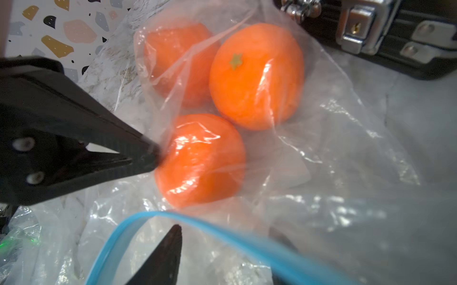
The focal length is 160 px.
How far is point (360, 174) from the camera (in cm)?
10.7
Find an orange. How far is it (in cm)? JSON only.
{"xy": [257, 68], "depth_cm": 10.7}
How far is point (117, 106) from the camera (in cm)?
27.6
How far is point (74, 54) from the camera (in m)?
0.428
